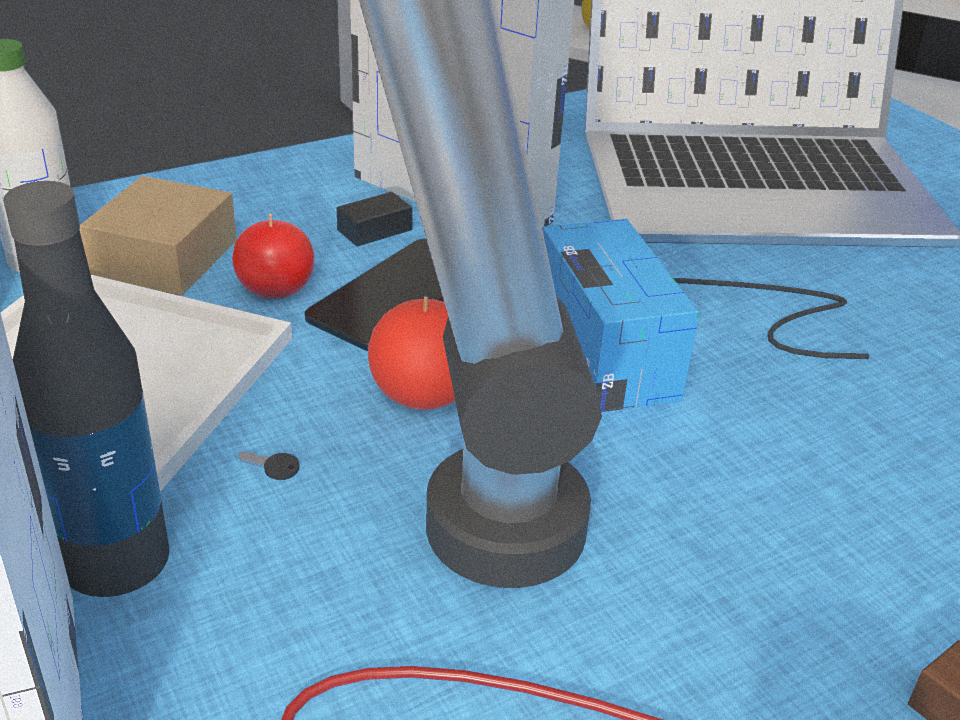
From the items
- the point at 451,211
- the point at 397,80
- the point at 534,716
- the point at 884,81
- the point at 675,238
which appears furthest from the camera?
the point at 884,81

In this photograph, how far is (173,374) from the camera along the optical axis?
0.768 meters

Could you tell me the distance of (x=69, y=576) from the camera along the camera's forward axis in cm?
60.5

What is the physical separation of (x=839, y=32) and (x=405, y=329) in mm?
635

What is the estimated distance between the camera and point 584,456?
72.1 cm

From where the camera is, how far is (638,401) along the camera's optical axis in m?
0.762

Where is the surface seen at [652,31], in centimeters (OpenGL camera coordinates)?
(17.0, 32.3, -108.4)

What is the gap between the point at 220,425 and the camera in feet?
2.396

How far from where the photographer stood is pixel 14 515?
41.9 cm

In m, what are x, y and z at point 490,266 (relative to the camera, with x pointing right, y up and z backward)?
(0.005, 0.044, -0.517)

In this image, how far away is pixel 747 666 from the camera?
588 mm

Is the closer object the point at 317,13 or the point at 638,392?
the point at 638,392

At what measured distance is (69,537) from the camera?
1.911 feet

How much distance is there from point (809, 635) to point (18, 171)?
635 millimetres

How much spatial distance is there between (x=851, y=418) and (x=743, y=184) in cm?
32.9

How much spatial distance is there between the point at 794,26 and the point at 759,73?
0.055 metres

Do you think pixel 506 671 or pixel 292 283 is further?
pixel 292 283
